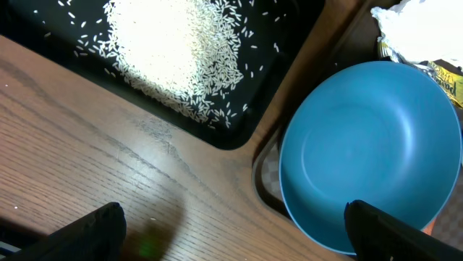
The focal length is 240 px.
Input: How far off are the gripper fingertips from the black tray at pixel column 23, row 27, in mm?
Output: Approximately 270 millimeters
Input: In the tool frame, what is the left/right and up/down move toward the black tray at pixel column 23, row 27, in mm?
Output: Left 199 millimeters / up 63 millimeters
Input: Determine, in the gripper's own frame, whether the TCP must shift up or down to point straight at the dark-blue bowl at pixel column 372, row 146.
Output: Down
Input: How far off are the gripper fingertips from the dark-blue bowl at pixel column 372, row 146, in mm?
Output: Approximately 255 millimeters
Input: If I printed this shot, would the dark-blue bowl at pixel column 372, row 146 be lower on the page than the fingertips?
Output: No
